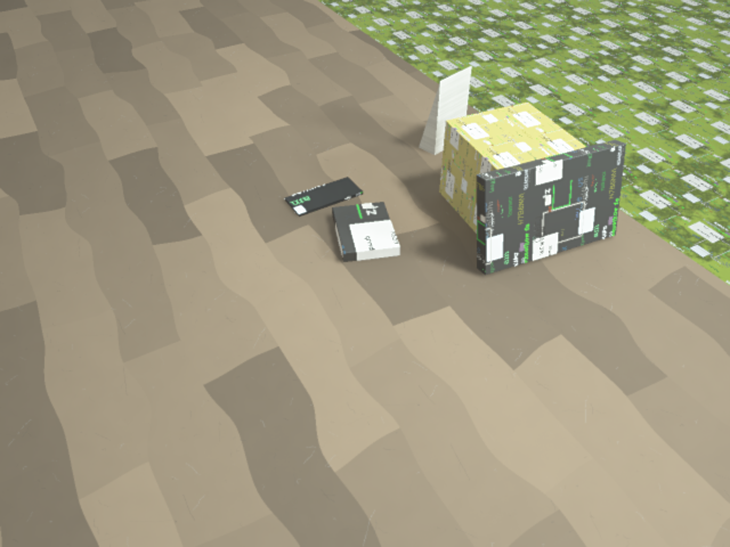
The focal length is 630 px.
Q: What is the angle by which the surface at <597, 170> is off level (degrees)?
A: 77 degrees
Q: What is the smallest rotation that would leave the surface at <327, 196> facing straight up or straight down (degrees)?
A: 1 degree
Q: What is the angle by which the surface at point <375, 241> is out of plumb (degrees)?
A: 90 degrees
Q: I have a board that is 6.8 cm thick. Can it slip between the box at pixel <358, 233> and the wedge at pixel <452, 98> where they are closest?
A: yep
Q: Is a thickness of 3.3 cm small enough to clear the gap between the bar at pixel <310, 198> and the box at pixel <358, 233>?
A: nope
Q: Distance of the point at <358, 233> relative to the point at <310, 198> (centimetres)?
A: 7.9 cm
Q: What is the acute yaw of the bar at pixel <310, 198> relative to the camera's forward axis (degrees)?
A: 59 degrees
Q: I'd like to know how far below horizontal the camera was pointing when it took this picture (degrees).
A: 42 degrees
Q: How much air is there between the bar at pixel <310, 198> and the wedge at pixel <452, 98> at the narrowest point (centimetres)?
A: 9.8 cm
